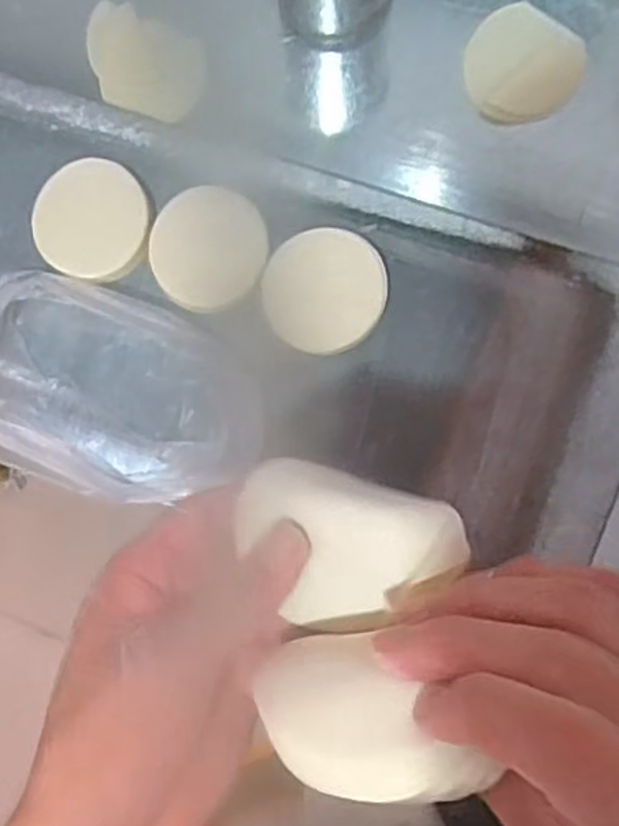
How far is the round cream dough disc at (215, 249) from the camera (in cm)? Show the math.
Opposite edges: (208, 185), (208, 313)
True size ~ 9.5 cm
Size in the image = 313 - 185 = 128 px
Focal length ~ 790 px
Distance from the camera = focal length * true size / size in the image = 790 * 9.5 / 128 = 58.6 cm
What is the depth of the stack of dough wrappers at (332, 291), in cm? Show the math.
Opposite edges: (260, 291), (388, 291)
True size ~ 9.2 cm
Size in the image = 388 - 260 = 128 px
Distance from the camera = focal length * true size / size in the image = 790 * 9.2 / 128 = 56.8 cm
